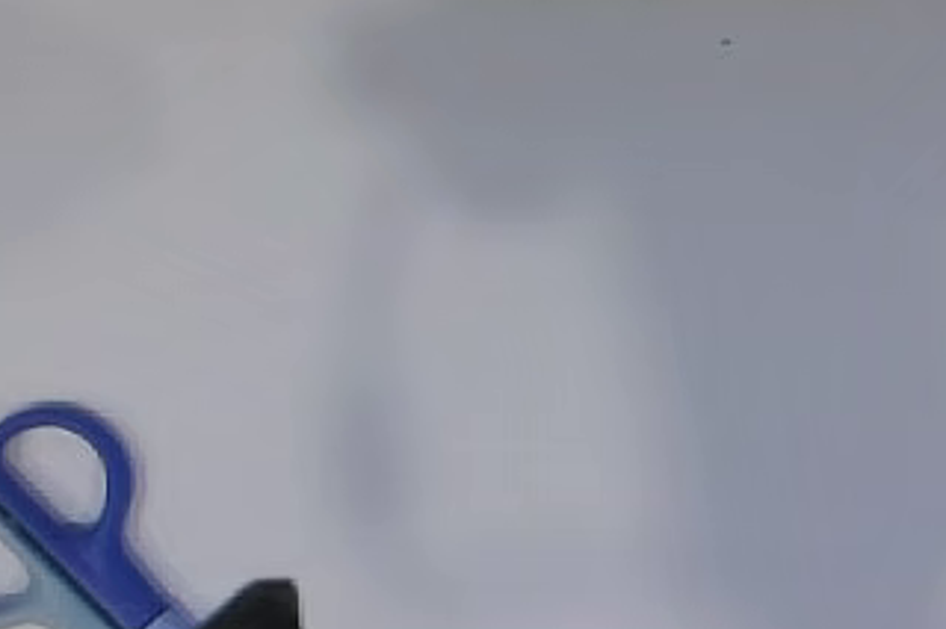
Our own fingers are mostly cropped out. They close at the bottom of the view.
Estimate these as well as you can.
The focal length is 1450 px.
the blue scissors seen at [63, 544] offset left or right of the gripper ... Left 13 centimeters.
forward TCP travel left to the blue scissors seen at [63, 544] ... 17 centimeters.
